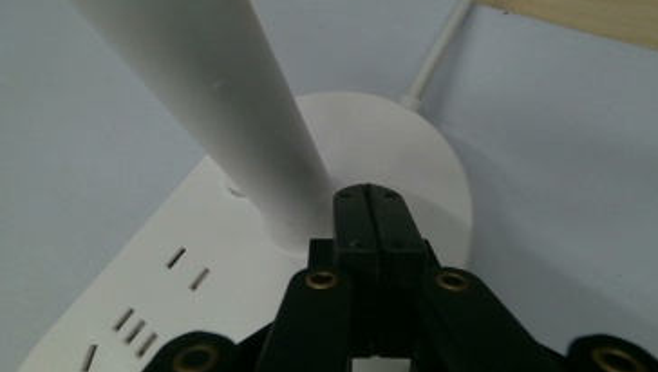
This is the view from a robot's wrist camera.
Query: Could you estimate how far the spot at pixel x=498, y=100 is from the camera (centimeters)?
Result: Depth: 16.2cm.
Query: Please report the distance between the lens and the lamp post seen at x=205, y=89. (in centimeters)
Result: About 6.4cm.
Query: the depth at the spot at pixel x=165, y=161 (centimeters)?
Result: About 18.9cm.
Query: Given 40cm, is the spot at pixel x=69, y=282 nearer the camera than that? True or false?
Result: True
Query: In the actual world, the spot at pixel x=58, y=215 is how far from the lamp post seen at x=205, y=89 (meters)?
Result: Just about 0.172m.
